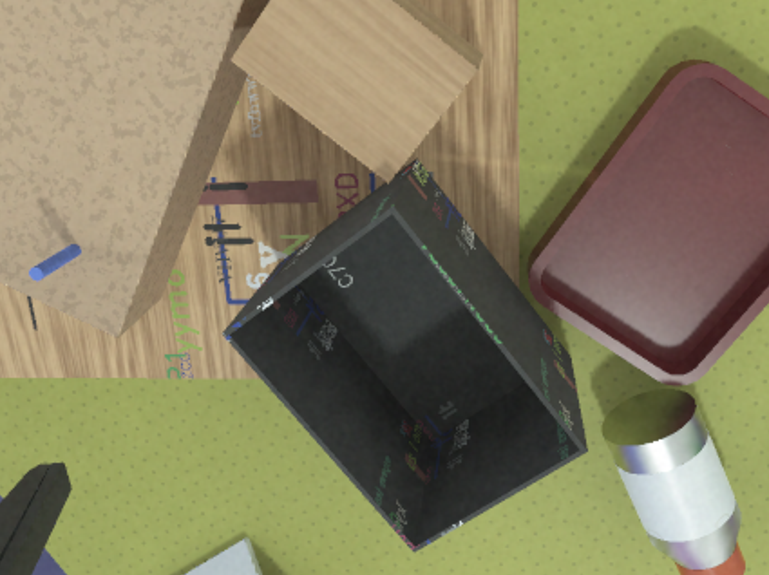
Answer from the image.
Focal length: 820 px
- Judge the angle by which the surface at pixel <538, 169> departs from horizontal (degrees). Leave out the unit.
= 0
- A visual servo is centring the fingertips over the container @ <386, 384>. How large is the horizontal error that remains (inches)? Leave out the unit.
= 3.6
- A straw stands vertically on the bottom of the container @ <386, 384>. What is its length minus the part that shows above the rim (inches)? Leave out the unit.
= 3.2
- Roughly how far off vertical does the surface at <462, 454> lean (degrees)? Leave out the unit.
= 0
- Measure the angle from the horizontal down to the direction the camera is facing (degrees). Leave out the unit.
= 68
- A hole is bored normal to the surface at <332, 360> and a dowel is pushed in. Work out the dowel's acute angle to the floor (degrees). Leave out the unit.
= 0
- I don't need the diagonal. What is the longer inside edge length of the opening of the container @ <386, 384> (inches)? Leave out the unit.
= 4.4
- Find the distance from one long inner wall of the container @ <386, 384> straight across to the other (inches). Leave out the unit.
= 3.1
